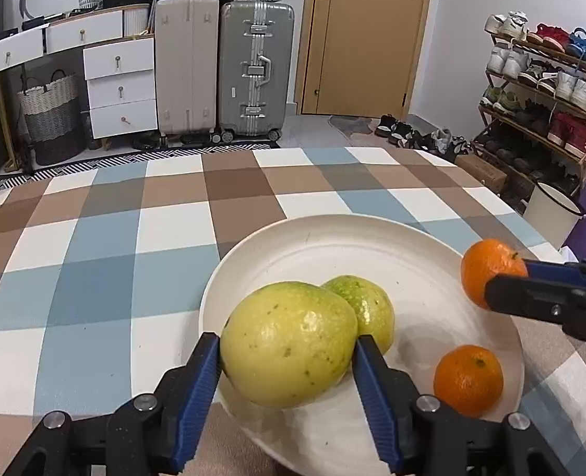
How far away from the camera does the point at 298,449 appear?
0.477 ft

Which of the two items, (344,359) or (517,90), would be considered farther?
(517,90)

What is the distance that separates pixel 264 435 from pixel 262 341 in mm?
78

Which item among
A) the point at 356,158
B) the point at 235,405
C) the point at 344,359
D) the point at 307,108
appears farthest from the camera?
the point at 307,108

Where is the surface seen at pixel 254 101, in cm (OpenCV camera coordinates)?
(-20.5, -75.3, 164.8)

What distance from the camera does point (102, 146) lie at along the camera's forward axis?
5.513 ft

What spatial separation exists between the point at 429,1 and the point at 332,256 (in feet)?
9.16

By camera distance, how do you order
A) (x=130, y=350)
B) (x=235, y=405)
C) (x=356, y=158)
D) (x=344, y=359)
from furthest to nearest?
(x=356, y=158), (x=130, y=350), (x=235, y=405), (x=344, y=359)

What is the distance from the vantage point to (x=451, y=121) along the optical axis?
7.119 feet

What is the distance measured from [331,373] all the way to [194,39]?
1.74m

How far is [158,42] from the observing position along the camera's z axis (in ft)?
4.34

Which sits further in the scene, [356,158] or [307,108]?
[307,108]

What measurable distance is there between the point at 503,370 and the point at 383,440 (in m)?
0.17

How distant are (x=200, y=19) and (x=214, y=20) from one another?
0.231ft

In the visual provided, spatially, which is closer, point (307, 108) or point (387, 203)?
point (387, 203)

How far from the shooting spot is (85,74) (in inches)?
51.69

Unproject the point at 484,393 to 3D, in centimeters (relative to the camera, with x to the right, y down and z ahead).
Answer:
(11.5, 9.0, 14.9)

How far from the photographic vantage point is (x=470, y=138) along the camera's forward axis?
2.01 metres

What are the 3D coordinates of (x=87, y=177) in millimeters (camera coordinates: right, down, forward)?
(-282, -88, 372)

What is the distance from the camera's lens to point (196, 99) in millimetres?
1583

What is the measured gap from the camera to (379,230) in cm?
28.8

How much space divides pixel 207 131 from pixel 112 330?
5.600ft

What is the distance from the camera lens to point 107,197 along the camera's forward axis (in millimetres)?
335
